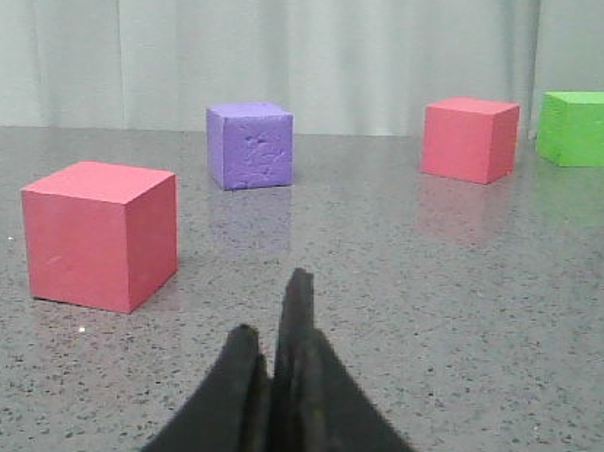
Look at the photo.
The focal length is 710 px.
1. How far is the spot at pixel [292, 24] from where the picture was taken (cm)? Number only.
75.4
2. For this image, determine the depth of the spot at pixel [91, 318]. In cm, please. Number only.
36.5
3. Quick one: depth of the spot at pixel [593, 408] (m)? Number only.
0.301
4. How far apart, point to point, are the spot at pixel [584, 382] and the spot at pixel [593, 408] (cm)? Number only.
2.1
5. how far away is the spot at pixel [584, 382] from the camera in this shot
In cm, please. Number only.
32.0
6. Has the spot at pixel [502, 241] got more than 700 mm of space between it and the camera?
No.
